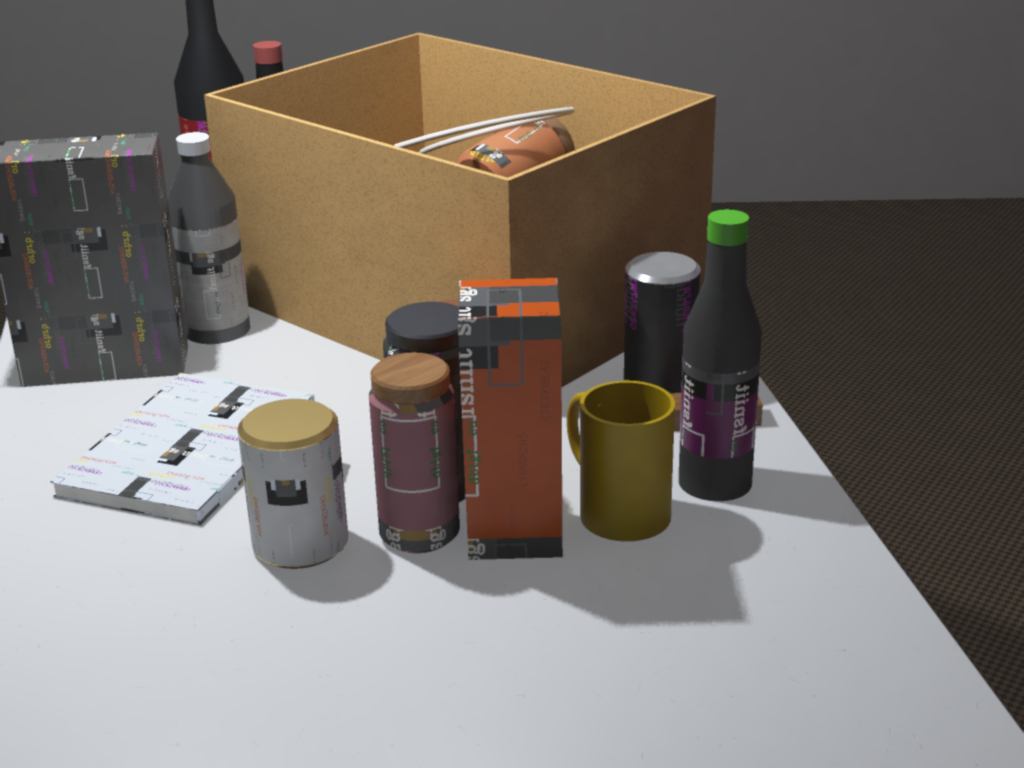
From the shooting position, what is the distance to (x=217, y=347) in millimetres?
1435

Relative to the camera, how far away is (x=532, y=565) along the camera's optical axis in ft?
3.590

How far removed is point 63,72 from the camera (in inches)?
157.23

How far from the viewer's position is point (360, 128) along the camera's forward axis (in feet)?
5.258

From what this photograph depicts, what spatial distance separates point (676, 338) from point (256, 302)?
468mm

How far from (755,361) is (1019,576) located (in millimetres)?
1595

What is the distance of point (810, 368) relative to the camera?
322.4 cm

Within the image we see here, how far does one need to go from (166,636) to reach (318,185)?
0.502 meters

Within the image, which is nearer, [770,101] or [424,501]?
[424,501]

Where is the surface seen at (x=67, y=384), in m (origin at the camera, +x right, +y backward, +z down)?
(-0.418, -1.372, 0.000)

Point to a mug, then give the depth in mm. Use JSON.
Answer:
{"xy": [624, 458], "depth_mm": 1085}

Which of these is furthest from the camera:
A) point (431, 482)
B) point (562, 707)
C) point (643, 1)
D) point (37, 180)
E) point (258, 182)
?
point (643, 1)

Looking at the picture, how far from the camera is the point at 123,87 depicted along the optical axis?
401.1 cm

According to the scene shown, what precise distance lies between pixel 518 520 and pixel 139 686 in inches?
11.58

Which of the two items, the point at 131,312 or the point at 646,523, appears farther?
the point at 131,312

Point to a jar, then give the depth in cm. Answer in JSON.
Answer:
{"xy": [414, 452], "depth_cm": 106.3}

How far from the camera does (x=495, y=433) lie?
3.447ft

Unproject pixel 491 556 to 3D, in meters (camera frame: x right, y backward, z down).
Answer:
(-0.015, -1.100, 0.130)

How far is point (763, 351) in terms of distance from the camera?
3303 mm
